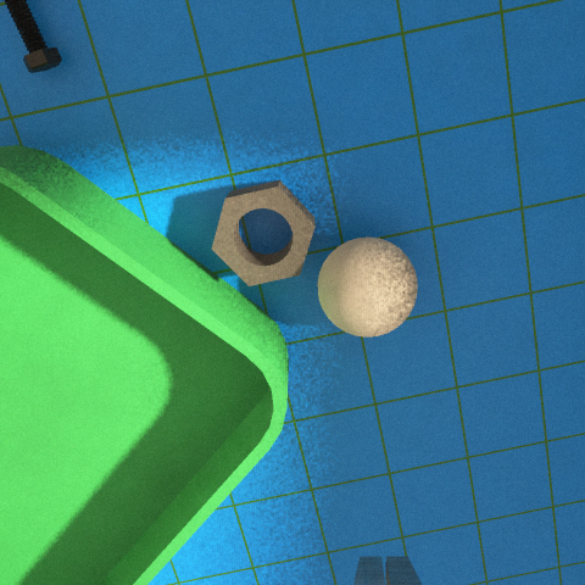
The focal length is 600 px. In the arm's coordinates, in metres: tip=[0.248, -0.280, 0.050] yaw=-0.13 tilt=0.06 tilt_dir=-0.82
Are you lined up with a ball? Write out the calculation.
Ball: pixel (367, 287)
Going straight down, the gripper lands at: (337, 300)
Gap right in the picture: about 0.011 m
Gap up in the picture: about 0.007 m
Picture right, in the arm's axes = (cos(yaw), sin(yaw)) = (cos(-0.13), sin(-0.13)) = (0.992, -0.130)
Picture up, in the arm's axes = (-sin(yaw), cos(yaw)) = (0.130, 0.992)
Move = gap right * picture right + gap up * picture up = 0.011 * (0.992, -0.130) + 0.007 * (0.130, 0.992) = (0.012, 0.006) m
Goal = tip + move = (0.248, -0.280) + (0.012, 0.006) = (0.260, -0.274) m
Distance to move = sqrt(0.012^2 + 0.006^2) = 0.013 m
Lined up (within 0.02 m)? 0.013 < 0.02, so yes
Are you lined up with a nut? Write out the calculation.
Nut: pixel (250, 258)
Going straight down, the gripper lands at: (337, 300)
Gap right in the picture: about -0.036 m
Gap up in the picture: about 0.011 m
Picture right, in the arm's axes = (cos(yaw), sin(yaw)) = (cos(-0.13), sin(-0.13)) = (0.992, -0.130)
Picture up, in the arm's axes = (-sin(yaw), cos(yaw)) = (0.130, 0.992)
Move = gap right * picture right + gap up * picture up = -0.036 * (0.992, -0.130) + 0.011 * (0.130, 0.992) = (-0.034, 0.016) m
Goal = tip + move = (0.248, -0.280) + (-0.034, 0.016) = (0.214, -0.264) m
Distance to move = sqrt((-0.034)^2 + 0.016^2) = 0.038 m
Lined up (within 0.02 m)? 0.038 >= 0.02, so no
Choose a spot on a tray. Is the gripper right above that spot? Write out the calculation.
Tray: pixel (87, 380)
Going straight down, the gripper lands at: (337, 300)
Gap right in the picture: about -0.116 m
Gap up in the picture: about -0.052 m
Picture right, in the arm's axes = (cos(yaw), sin(yaw)) = (cos(-0.13), sin(-0.13)) = (0.992, -0.130)
Picture up, in the arm's axes = (-sin(yaw), cos(yaw)) = (0.130, 0.992)
Move = gap right * picture right + gap up * picture up = -0.116 * (0.992, -0.130) + (-0.052) * (0.130, 0.992) = (-0.122, -0.037) m
Goal = tip + move = (0.248, -0.280) + (-0.122, -0.037) = (0.126, -0.317) m
Distance to move = sqrt((-0.122)^2 + (-0.037)^2) = 0.127 m
Lined up (within 0.02 m)? 0.127 >= 0.02, so no
